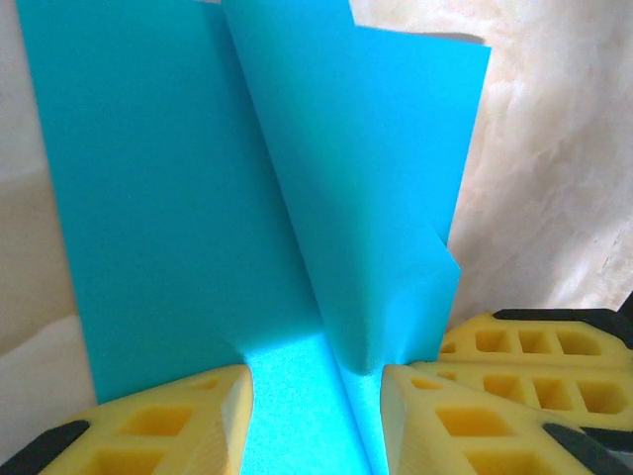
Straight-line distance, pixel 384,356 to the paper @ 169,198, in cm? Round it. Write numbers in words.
seven centimetres
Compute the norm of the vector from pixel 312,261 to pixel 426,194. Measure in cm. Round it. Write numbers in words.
four centimetres
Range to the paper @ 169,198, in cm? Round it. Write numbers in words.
seven centimetres
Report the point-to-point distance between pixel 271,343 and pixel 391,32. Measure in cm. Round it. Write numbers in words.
seven centimetres
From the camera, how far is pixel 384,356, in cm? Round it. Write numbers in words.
ten centimetres
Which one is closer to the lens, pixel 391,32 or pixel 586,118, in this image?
pixel 391,32
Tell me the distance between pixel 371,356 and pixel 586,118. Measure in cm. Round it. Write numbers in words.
twelve centimetres
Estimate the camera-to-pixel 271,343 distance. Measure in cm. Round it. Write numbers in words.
nine centimetres
